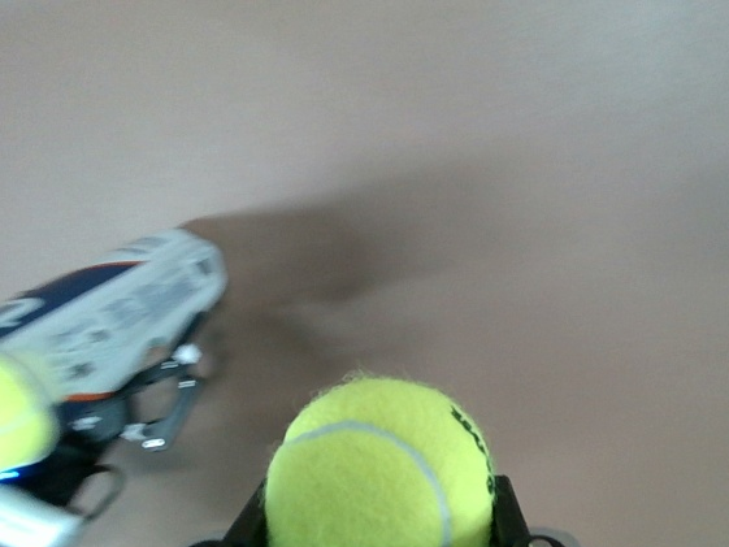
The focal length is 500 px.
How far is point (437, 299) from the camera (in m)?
0.404
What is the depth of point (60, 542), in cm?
29.2
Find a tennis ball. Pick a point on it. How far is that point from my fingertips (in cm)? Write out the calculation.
Where the fingertips would meet: at (385, 496), depth: about 16.4 cm
Tennis ball: at (380, 481), depth: about 12.0 cm
Ahead = object depth - fingertip depth = 12.0 - 16.4 = -4.4 cm
Right of the fingertips: about 0.2 cm
Down from the fingertips: about -2.0 cm
Total distance = sqrt(ahead^2 + right^2 + down^2) = sqrt((-4.4)^2 + 0.2^2 + (-2.0)^2) = 4.8 cm
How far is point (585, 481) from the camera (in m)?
0.447
